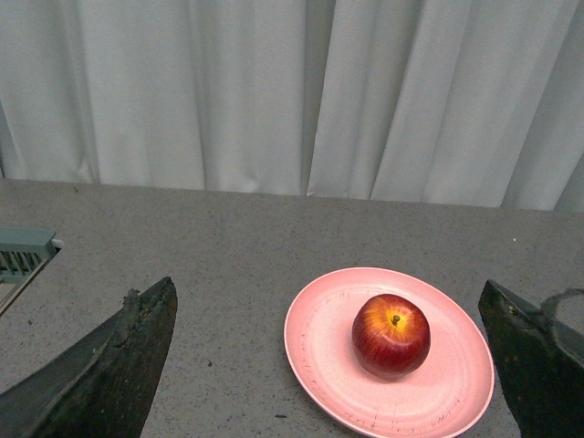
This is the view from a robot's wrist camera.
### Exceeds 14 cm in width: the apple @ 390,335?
no

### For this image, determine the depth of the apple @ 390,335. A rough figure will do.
about 35 cm

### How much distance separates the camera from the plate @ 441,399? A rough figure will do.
about 37 cm

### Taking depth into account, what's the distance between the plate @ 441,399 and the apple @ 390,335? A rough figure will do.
about 9 cm

